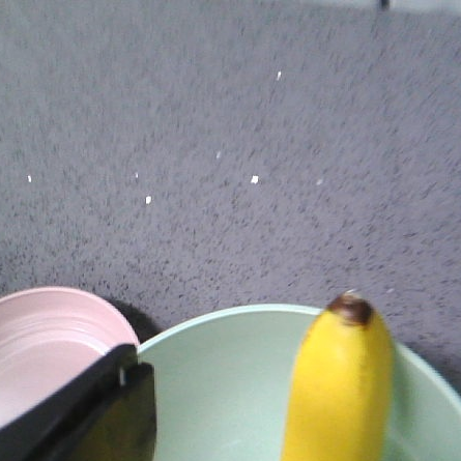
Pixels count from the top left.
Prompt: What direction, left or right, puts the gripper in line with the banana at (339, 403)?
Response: right

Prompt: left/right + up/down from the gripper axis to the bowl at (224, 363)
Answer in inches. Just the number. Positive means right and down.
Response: (-1.6, 2.9)

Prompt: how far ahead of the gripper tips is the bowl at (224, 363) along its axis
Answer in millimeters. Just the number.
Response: 113

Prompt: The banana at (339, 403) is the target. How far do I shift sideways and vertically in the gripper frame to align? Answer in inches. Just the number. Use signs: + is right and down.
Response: (0.4, 2.0)

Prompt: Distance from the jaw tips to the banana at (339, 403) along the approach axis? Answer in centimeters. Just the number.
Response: 5.6

